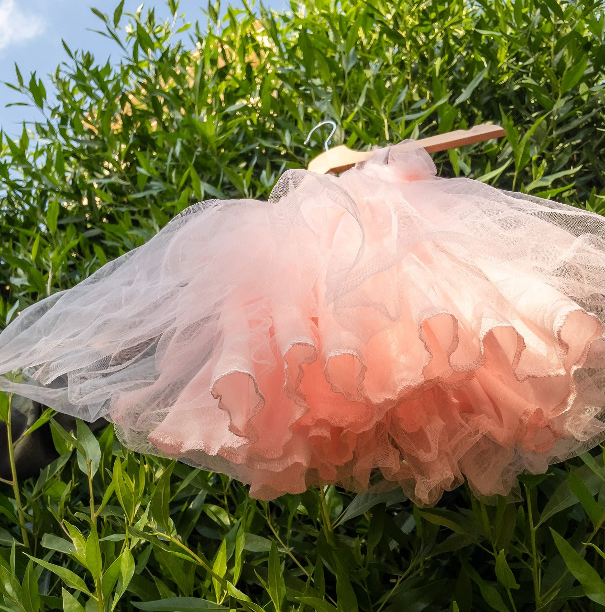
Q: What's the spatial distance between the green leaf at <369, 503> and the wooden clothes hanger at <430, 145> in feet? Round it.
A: 2 ft
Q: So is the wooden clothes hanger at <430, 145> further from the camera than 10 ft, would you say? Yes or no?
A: no
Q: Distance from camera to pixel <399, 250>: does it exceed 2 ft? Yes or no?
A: yes
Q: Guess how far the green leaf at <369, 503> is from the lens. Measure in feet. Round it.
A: 5 ft
